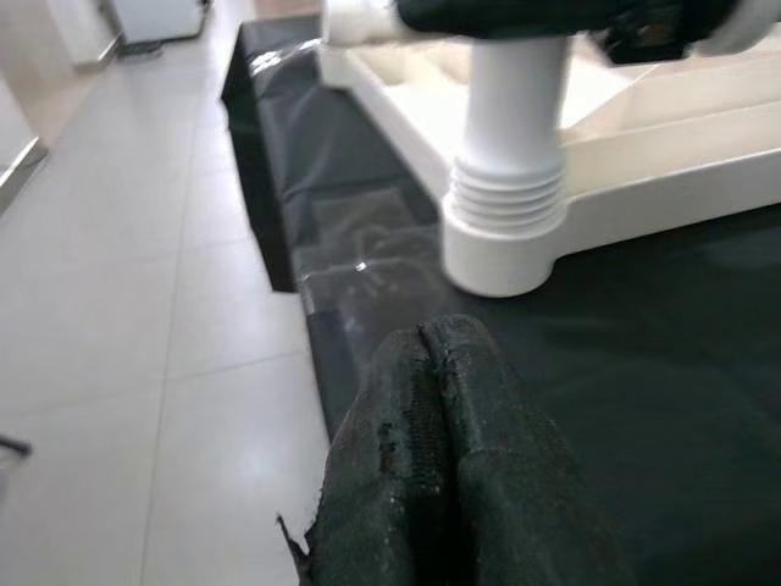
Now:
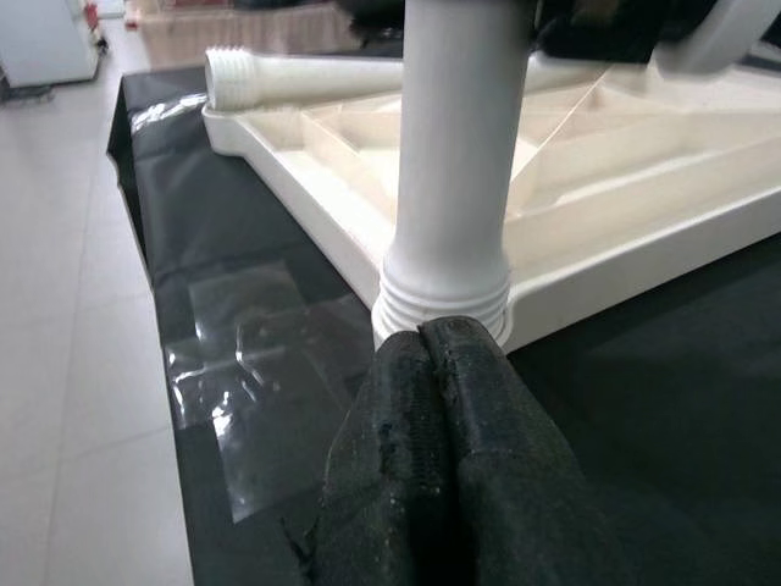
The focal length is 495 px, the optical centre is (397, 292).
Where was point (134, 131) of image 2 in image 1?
[255, 73]
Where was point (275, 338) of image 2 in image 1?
[391, 250]
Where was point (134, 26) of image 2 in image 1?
out of view
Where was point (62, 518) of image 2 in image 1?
[166, 427]
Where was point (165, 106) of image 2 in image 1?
[281, 51]
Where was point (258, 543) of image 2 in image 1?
hidden
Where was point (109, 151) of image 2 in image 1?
[220, 98]
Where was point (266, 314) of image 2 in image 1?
[382, 230]
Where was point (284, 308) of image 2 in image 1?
[398, 226]
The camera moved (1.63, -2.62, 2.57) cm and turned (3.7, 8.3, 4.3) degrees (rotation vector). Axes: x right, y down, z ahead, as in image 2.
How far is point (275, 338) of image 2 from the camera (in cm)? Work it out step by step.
Same point in image 1: (391, 250)
Lens distortion: small
With the camera's turn undone = (391, 250) rotated by (-3.7, -8.3, -4.3) degrees = (317, 285)
Shift in y = 285 - 338 = -53 px
Pixels from centre = 285 - 292 = -7 px
Depth = (focal length × move down - pixels from centre × move ahead) / shift = (495 × (-2.62) - (-7) × 2.57) / (-53) = (-1296.9 - (-17.99)) / (-53) = -1278.91 / (-53) = 24.1 cm
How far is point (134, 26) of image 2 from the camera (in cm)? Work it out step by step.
Same point in image 1: out of view, so can't triangulate
Depth ≈ 105.7 cm
